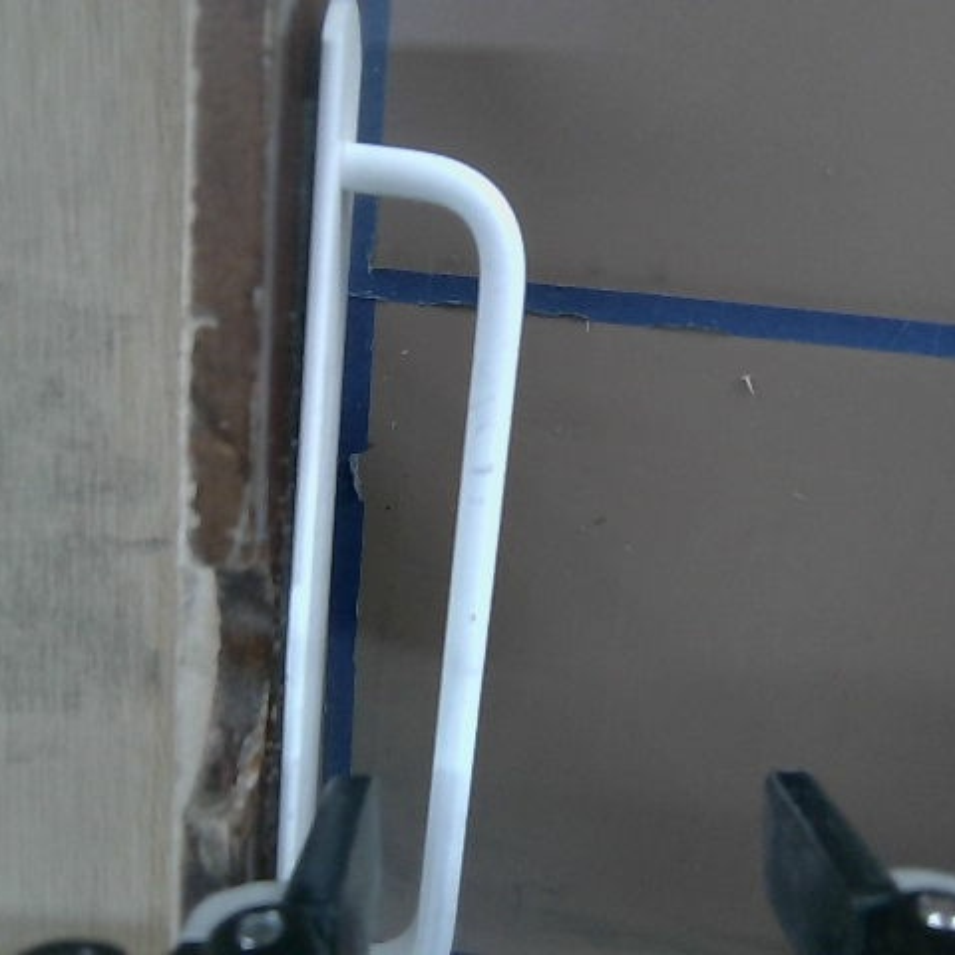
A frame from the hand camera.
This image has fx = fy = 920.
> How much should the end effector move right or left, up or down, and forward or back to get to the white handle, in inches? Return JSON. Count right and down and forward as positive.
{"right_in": -1.4, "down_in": -4.2, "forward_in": -0.4}
